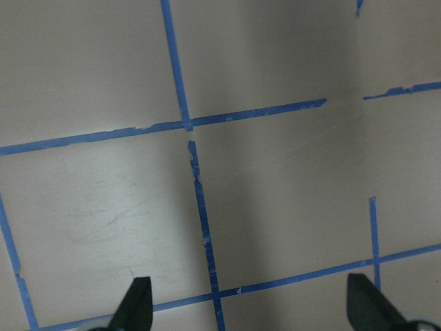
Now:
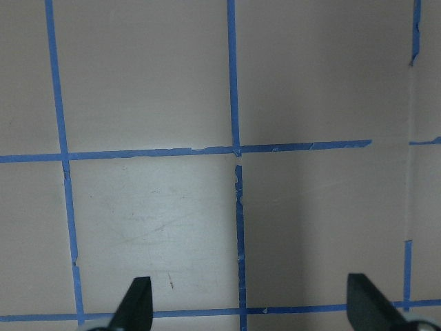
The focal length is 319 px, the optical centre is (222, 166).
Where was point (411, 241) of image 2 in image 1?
[374, 198]
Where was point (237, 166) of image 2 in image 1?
[190, 142]
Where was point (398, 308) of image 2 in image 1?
[369, 266]
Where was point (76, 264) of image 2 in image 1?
[20, 275]
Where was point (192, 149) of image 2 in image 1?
[137, 128]
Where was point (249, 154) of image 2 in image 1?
[201, 127]
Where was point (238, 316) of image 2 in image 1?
[211, 301]
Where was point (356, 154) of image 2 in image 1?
[313, 115]
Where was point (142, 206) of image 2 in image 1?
[89, 200]
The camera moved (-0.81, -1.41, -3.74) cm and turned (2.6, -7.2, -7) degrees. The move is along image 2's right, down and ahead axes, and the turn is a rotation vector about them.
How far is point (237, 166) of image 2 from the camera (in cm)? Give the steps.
In image 1: (190, 142)
Lens distortion: small
With the camera's turn undone = (190, 142) rotated by (-2.6, 7.2, 7) degrees = (232, 155)
Parallax in y = 155 - 166 = -11 px
Pixels from centre = 155 - 166 = -11 px
Depth = (focal length × move down - pixels from centre × move ahead) / parallax = (319 × (-1.41) - (-11) × (-3.74)) / (-11) = (-449.79 - 41.14) / (-11) = -490.93 / (-11) = 44.6 cm
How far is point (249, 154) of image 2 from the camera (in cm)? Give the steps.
In image 1: (201, 127)
Lens distortion: small
With the camera's turn undone = (201, 127) rotated by (-2.6, 7.2, 7) degrees = (245, 142)
Parallax in y = 142 - 154 = -12 px
Pixels from centre = 142 - 166 = -24 px
Depth = (focal length × move down - pixels from centre × move ahead) / parallax = (319 × (-1.41) - (-24) × (-3.74)) / (-12) = (-449.79 - 89.76) / (-12) = -539.55 / (-12) = 45.0 cm
